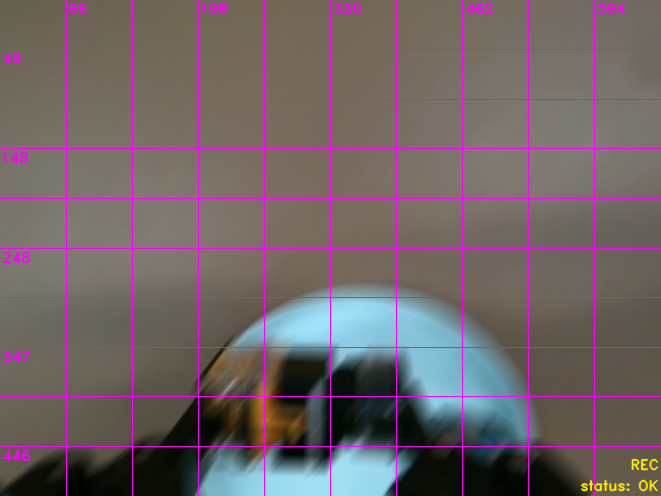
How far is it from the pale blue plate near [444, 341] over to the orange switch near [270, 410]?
approx. 0.127 metres
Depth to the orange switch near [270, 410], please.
approx. 0.123 metres
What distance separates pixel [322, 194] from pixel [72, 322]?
approx. 0.165 metres
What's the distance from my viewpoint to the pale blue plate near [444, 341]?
approx. 0.221 metres
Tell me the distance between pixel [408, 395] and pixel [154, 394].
approx. 0.162 metres
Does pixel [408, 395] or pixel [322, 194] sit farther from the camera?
pixel [322, 194]
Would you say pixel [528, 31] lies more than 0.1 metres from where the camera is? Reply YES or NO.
YES
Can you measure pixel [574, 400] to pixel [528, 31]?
approx. 0.207 metres
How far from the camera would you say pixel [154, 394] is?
approx. 0.234 metres
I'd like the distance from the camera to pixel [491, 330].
approx. 0.226 metres
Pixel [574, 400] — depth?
approx. 0.226 metres
